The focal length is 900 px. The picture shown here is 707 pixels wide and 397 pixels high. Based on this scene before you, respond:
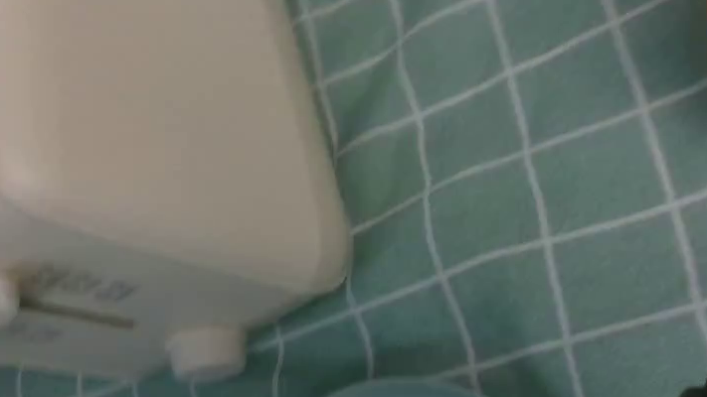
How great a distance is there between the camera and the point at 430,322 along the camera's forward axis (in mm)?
364

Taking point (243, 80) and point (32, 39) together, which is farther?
point (243, 80)

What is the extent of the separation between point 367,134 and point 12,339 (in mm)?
168

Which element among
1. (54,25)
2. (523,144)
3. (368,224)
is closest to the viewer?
(54,25)

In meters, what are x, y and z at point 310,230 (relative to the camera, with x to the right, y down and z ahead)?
(-0.017, 0.013, 0.362)

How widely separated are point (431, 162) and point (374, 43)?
2.94 inches

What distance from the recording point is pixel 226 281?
0.337 metres

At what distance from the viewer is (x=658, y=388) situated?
29.2 cm

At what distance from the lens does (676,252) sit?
0.302 m

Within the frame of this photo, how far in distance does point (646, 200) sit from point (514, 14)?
4.16 inches

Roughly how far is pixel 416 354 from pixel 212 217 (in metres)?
0.103

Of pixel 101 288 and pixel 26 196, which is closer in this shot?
pixel 26 196

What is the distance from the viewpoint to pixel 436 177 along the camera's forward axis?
0.380m

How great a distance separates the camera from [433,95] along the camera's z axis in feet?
1.292

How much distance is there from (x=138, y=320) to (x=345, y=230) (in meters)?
0.091

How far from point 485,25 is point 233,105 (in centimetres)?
11.1

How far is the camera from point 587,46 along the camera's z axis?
1.139 ft

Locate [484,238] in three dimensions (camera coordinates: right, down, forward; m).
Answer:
(0.052, 0.016, 0.354)

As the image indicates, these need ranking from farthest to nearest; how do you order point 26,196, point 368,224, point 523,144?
point 368,224 > point 523,144 > point 26,196

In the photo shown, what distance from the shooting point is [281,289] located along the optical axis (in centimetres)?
35.2

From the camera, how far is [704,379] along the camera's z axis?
0.284 meters

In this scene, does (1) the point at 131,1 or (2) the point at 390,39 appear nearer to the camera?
(1) the point at 131,1

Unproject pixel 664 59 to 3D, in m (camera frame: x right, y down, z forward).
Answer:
(0.114, -0.052, 0.323)
